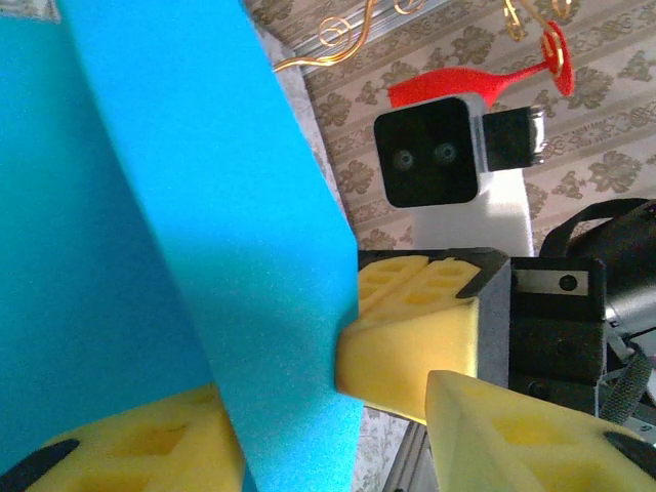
In this image, the depth of the spot at (248, 384) is roughly 0.076 meters.
From the spot at (529, 192) to the spot at (616, 141) it is 0.139 meters.
In camera coordinates, the spot at (529, 192) has a depth of 0.655 meters.
Looking through the camera, the spot at (367, 342) is about 0.095 meters away.
Between the spot at (330, 166) and the spot at (627, 214), the one lying at greater depth is the spot at (330, 166).
The straight-line distance between the spot at (248, 384) and the spot at (627, 214) is 0.209 meters.
Along the camera's viewing axis, the spot at (616, 141) is 0.601 meters out.
